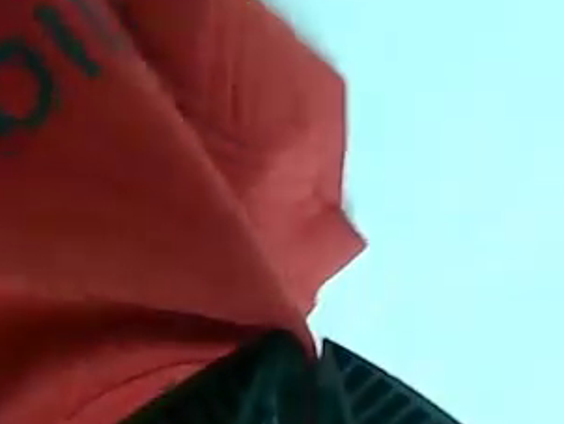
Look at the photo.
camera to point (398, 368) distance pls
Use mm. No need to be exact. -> 193 millimetres.
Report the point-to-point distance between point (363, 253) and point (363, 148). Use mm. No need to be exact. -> 23 millimetres.
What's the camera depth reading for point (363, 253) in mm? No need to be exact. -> 184 millimetres.
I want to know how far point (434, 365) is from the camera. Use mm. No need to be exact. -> 195 millimetres.
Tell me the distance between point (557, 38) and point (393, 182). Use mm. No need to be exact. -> 47 millimetres.
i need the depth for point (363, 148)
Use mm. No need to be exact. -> 178 millimetres.
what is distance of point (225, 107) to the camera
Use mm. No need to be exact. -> 153 millimetres.
